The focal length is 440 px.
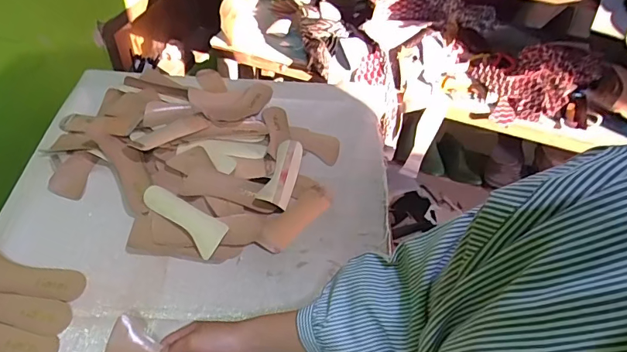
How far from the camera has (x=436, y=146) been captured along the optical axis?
130.6cm

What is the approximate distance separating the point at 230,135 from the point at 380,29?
577 millimetres

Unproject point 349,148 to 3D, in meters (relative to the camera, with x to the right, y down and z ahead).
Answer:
(0.062, -0.049, 0.773)

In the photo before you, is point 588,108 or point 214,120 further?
point 588,108

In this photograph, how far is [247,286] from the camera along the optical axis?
0.61 meters

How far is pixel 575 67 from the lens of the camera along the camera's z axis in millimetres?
1060

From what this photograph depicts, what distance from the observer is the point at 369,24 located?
112.5cm

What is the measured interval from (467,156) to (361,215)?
76.2 centimetres

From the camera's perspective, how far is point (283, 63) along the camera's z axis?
1.17 m

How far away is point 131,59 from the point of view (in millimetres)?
1425

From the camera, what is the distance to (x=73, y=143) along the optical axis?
731mm

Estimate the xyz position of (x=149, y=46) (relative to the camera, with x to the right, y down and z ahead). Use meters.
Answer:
(-0.607, -0.477, 1.585)

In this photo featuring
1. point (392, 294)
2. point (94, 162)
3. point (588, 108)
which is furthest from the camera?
point (588, 108)

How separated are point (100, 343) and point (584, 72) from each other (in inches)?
44.29

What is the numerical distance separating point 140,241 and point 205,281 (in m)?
0.11

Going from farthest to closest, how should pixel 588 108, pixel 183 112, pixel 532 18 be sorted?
pixel 532 18 > pixel 588 108 > pixel 183 112

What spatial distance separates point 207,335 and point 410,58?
0.85m

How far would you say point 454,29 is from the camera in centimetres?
122.3

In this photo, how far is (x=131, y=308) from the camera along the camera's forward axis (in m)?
0.57

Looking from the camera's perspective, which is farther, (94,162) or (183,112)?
(183,112)

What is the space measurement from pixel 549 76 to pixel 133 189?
943mm

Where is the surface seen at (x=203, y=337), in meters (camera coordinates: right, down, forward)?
(-0.124, 0.181, 0.487)
